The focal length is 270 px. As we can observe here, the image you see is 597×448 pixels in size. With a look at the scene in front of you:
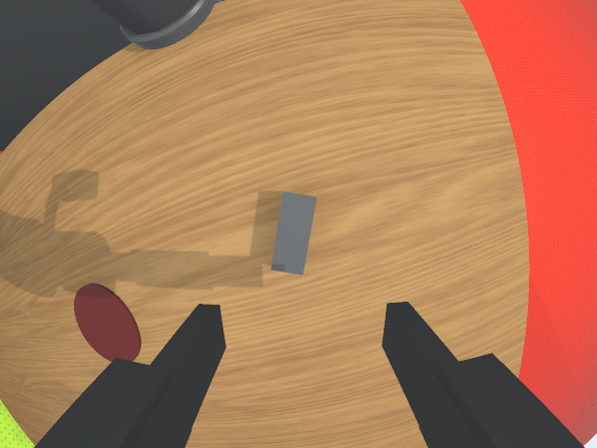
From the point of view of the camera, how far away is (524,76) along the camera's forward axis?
2.457 feet

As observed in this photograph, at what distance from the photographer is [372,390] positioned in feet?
0.701

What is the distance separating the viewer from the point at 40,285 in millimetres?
210

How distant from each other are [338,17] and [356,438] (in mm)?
408

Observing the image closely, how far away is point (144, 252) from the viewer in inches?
7.85

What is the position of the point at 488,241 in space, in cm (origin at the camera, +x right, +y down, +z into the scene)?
(16.4, 1.4, 19.2)

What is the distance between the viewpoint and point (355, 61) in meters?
0.175

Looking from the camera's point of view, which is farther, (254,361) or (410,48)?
(254,361)

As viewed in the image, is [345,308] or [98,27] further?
[98,27]

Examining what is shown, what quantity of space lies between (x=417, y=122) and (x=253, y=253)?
0.521 feet

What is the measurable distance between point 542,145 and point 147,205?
136.5cm

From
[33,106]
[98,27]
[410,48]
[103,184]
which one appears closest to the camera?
[410,48]

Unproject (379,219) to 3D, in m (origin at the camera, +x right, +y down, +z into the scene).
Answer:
(0.059, -0.003, 0.192)

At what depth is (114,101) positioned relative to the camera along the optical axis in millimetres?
182

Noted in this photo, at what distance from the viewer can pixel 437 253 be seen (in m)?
0.194

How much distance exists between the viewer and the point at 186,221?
0.195 metres

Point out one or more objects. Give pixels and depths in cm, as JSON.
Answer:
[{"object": "block", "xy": [292, 233], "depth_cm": 17.5}, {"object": "coaster", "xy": [106, 323], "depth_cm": 20.7}]

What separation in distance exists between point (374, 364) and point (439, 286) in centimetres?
9.0
